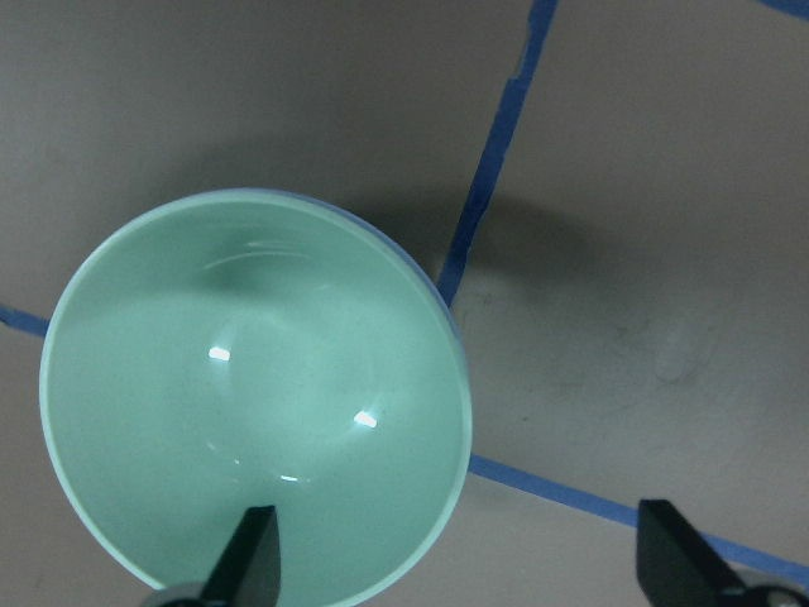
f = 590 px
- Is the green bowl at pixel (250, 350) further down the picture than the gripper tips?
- No.
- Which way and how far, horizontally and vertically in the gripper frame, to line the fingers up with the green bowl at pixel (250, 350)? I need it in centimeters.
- 8.5 centimeters to the left; 2.5 centimeters up.
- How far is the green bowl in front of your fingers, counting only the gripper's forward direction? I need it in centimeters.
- Approx. 10.9 centimeters.
